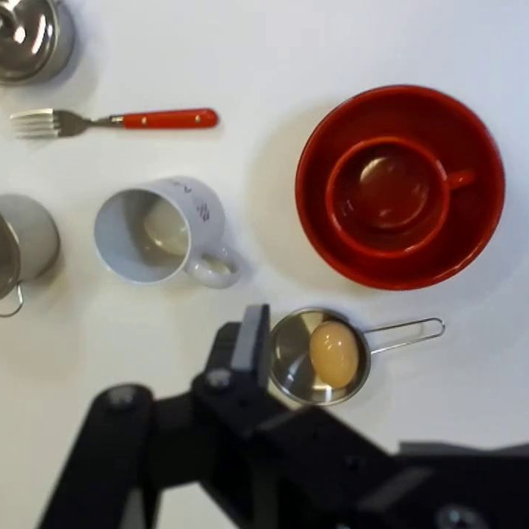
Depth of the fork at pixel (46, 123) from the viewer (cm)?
50.8 centimetres
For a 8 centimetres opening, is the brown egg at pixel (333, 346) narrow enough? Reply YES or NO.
YES
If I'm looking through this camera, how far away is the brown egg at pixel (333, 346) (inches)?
18.9 inches
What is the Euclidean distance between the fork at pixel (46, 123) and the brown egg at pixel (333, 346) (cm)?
34.1 centimetres
